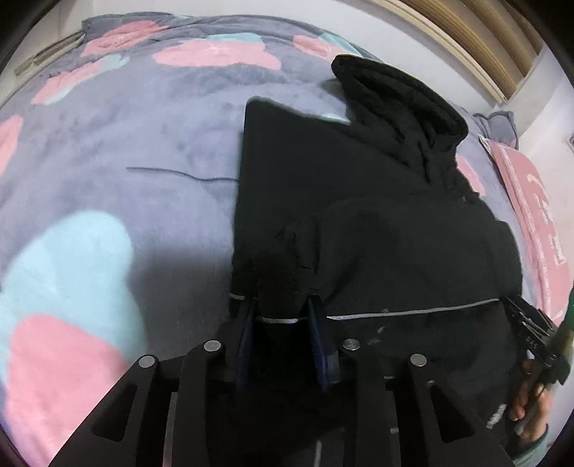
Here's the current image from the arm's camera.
Operator: Does the surface at (x=293, y=279) lie farther from the camera than the surface at (x=238, y=200)? Return a boolean.
Robot: False
Operator: Estimate the camera's range to the blanket seen at (x=126, y=143). Give it in inches. Digits only.
Robot: 5.8
Operator: What is the depth value of the surface at (x=315, y=114) (inches)? Digits only.
Robot: 9.4
Operator: Tell me: the surface at (x=235, y=78) or the black hoodie seen at (x=377, y=222), which is nearer the camera?
Robot: black hoodie seen at (x=377, y=222)
Operator: Along the viewing direction, how far away is the surface at (x=381, y=134) (inches)? Digits only.
Robot: 8.4
Operator: Between the black hoodie seen at (x=377, y=222) and the blanket seen at (x=126, y=143), how far is it (inches)? Digits only.
Robot: 8.5
Operator: Does the surface at (x=266, y=70) appear deeper in the image than the surface at (x=310, y=154)? Return a boolean.
Robot: True
Operator: Estimate the true distance between the surface at (x=266, y=70) and the surface at (x=238, y=200). Give it in inches. Digits only.
Robot: 10.8
